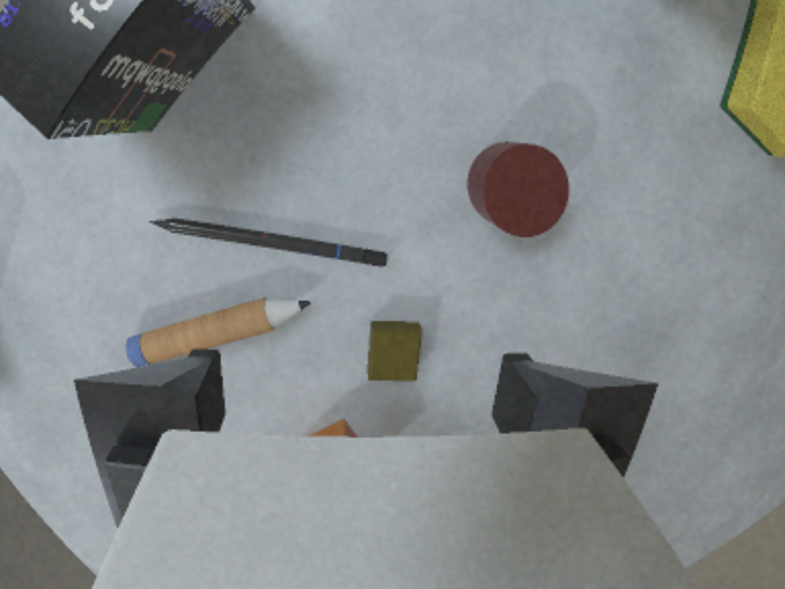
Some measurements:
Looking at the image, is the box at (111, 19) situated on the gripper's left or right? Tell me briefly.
The box at (111, 19) lies to the gripper's left.
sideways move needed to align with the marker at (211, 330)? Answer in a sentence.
To line the gripper up with the marker at (211, 330), it needs to move 0.068 m left.
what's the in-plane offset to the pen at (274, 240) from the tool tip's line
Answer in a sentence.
The alignment correction needed for the pen at (274, 240) in the end effector's frame is 0.035 m left and 0.014 m up.
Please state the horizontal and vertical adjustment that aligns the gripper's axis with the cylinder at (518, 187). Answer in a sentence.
Lining the jaws up with the cylinder at (518, 187) requires a translation of 0.076 m right and 0.043 m up.
